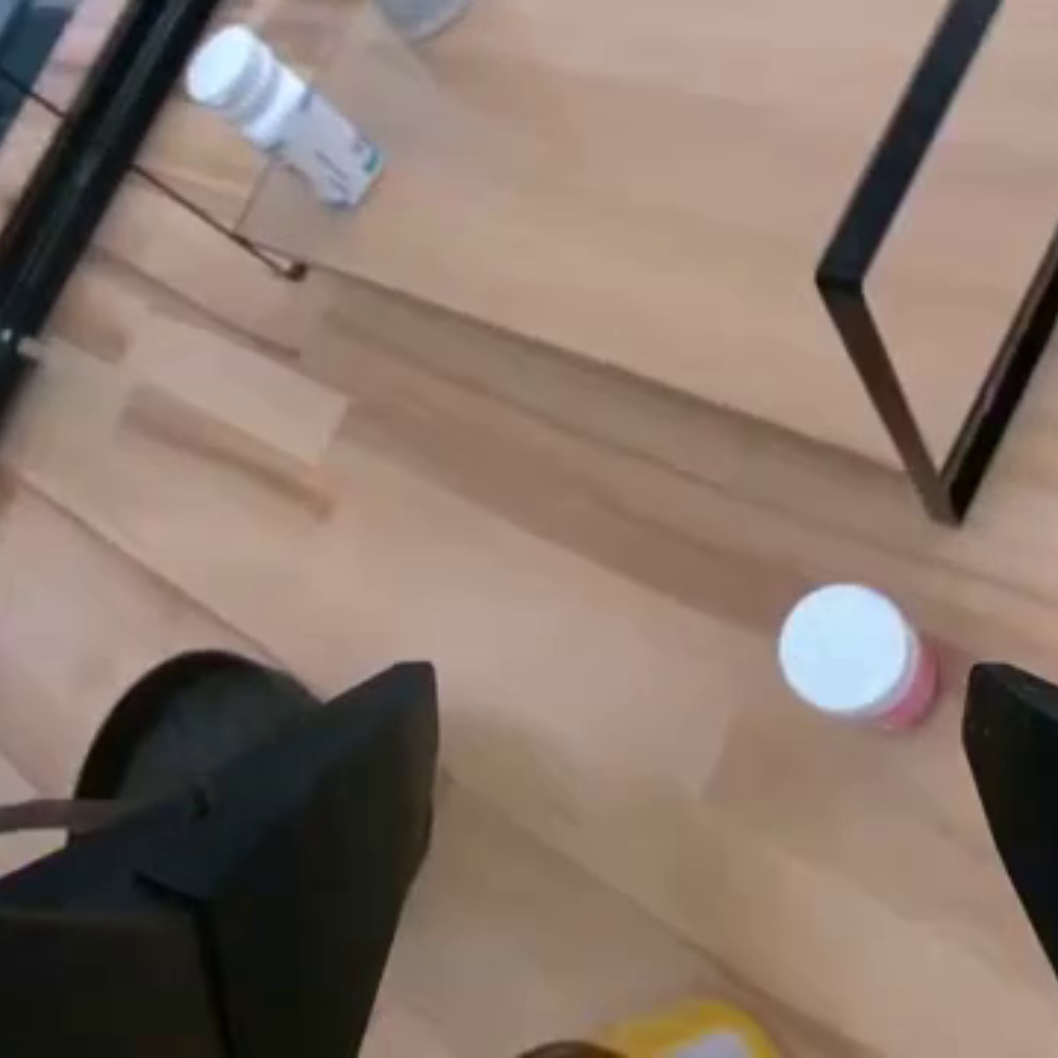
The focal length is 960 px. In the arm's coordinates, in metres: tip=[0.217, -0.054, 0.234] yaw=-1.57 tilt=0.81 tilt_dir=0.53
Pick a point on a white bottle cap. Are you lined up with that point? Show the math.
White bottle cap: pixel (847, 636)
Going straight down, the gripper lands at: (1004, 799)
Error right in the picture ≈ -0.029 m
Error up in the picture ≈ 0.043 m
Picture right, in the arm's axes = (cos(yaw), sin(yaw)) = (cos(-1.57), sin(-1.57)) = (0.001, -1.000)
Picture up, in the arm's axes = (-sin(yaw), cos(yaw)) = (1.000, 0.001)
Move = error right × picture right + error up × picture up = -0.029 × (0.001, -1.000) + 0.043 × (1.000, 0.001) = (0.043, 0.029) m
Goal = tip + move = (0.217, -0.054) + (0.043, 0.029) = (0.260, -0.025) m
Length of the move = √(0.043² + 0.029²) = 0.052 m
Lined up (within 0.02 m)? 0.052 ≥ 0.02, so no
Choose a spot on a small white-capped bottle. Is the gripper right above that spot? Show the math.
Small white-capped bottle: pixel (239, 77)
Going straight down, the gripper lands at: (1004, 799)
Error right in the picture ≈ -0.261 m
Error up in the picture ≈ 0.300 m
Picture right, in the arm's axes = (cos(yaw), sin(yaw)) = (cos(-1.57), sin(-1.57)) = (0.001, -1.000)
Picture up, in the arm's axes = (-sin(yaw), cos(yaw)) = (1.000, 0.001)
Move = error right × picture right + error up × picture up = -0.261 × (0.001, -1.000) + 0.300 × (1.000, 0.001) = (0.300, 0.261) m
Goal = tip + move = (0.217, -0.054) + (0.300, 0.261) = (0.517, 0.207) m
Length of the move = √(0.300² + 0.261²) = 0.398 m
Lined up (within 0.02 m)? 0.398 ≥ 0.02, so no
